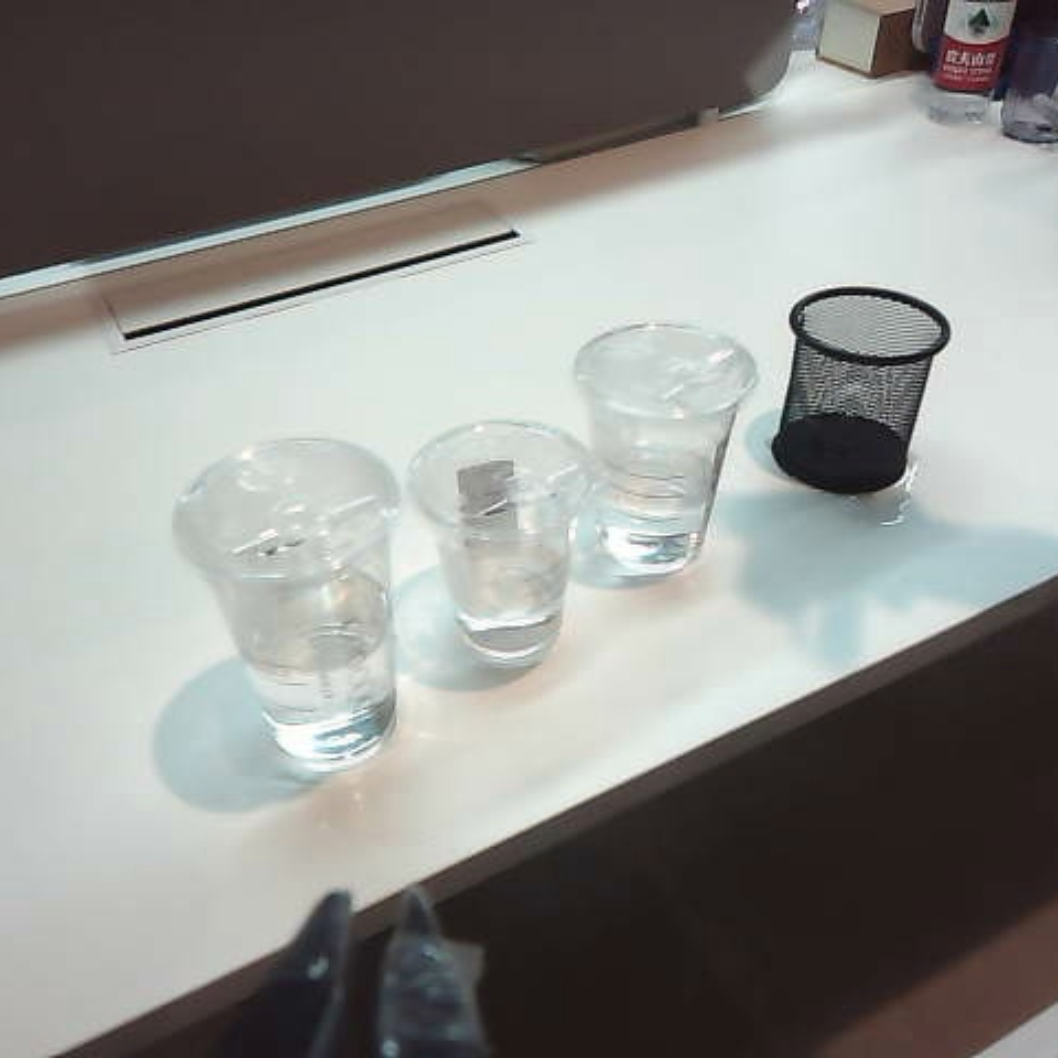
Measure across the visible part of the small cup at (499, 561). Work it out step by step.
Physical size ~ 12.8 cm
Opposite edges: (499, 422), (499, 664)
Apparent size = 664 - 422 = 242 px
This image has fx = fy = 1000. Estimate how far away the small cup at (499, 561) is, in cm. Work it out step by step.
Depth = focal length * physical size / apparent size = 1000 * 12.8 / 242 = 52.9 cm
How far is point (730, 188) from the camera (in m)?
1.006
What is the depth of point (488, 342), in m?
0.804
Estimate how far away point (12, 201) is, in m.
0.852
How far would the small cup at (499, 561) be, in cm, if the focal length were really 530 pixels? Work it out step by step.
Depth = focal length * physical size / apparent size = 530 * 12.8 / 242 = 28.0 cm
